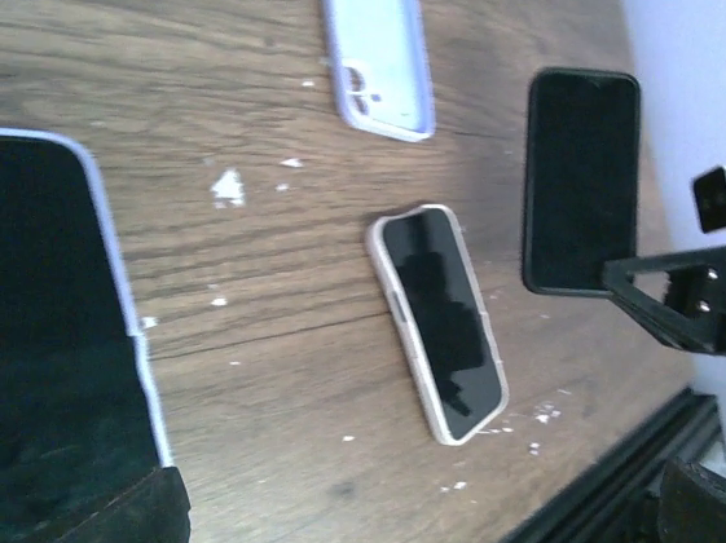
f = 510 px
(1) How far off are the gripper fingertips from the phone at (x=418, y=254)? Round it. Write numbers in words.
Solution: twenty-four centimetres
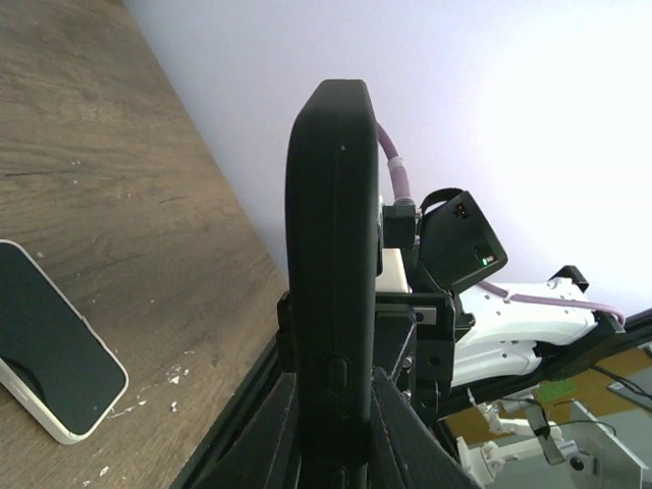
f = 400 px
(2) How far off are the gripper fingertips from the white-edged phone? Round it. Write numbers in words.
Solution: twenty-eight centimetres
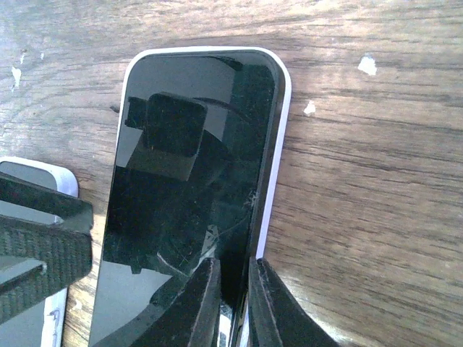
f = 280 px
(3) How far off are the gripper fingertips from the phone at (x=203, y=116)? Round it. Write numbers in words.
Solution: six centimetres
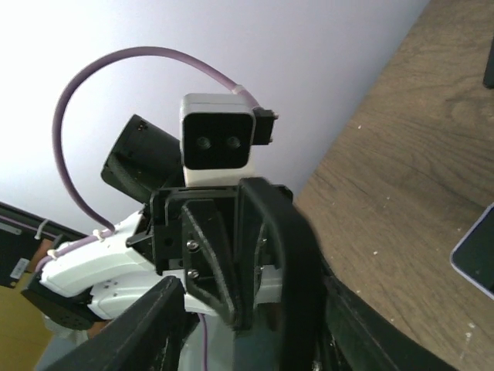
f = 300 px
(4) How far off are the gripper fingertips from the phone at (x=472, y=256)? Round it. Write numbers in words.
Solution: twenty-seven centimetres
